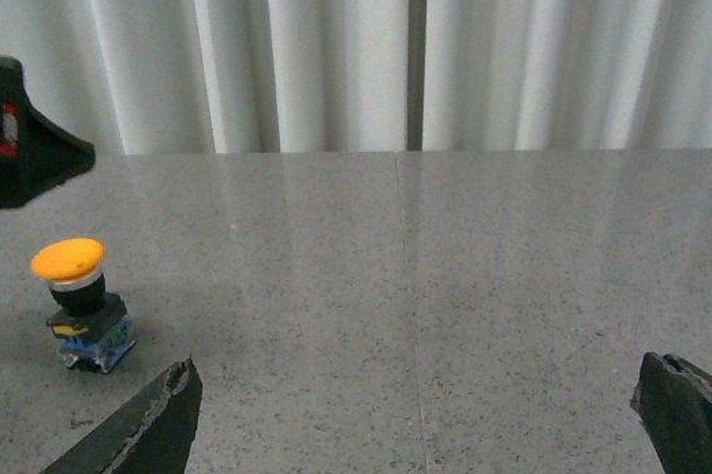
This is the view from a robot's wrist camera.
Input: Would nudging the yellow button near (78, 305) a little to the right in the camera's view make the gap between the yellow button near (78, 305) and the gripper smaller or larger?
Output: Smaller.
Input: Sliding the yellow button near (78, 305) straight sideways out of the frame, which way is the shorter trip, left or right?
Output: Left.
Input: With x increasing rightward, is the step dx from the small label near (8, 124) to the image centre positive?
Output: Yes.
